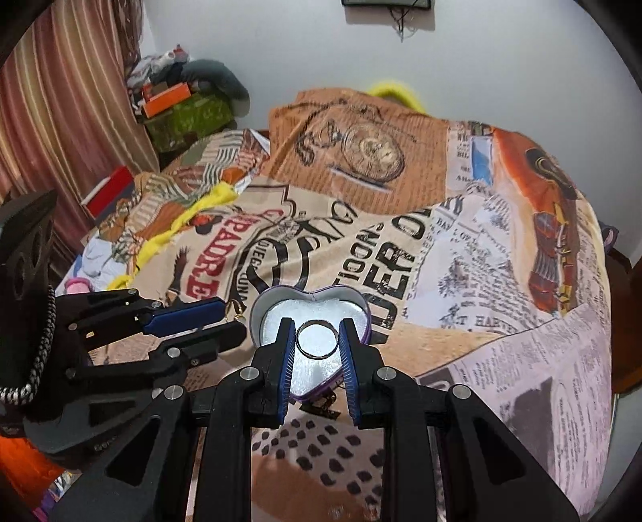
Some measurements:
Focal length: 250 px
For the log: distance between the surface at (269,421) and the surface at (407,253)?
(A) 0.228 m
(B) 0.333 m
A
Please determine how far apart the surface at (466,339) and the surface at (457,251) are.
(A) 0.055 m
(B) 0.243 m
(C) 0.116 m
C
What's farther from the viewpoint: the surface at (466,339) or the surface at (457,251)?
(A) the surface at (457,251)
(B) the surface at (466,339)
A
